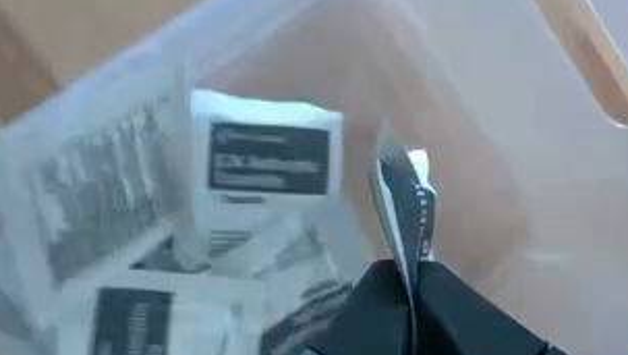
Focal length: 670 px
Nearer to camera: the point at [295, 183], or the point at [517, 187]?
the point at [295, 183]
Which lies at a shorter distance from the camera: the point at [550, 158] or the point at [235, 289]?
the point at [235, 289]
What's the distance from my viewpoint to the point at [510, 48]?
250 millimetres
